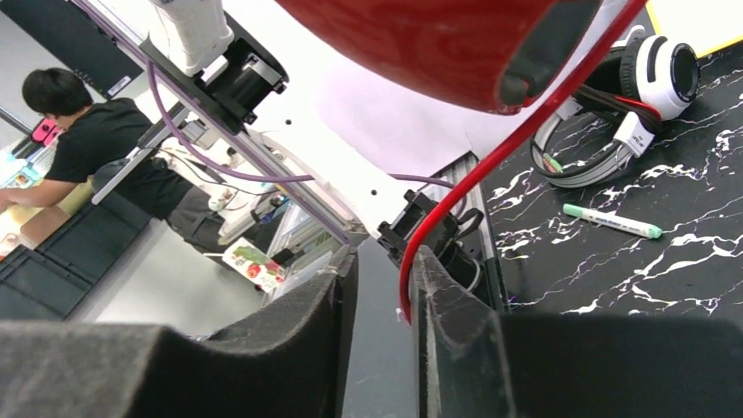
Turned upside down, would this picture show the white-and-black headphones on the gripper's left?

yes

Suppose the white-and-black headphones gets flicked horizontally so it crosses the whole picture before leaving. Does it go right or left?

left

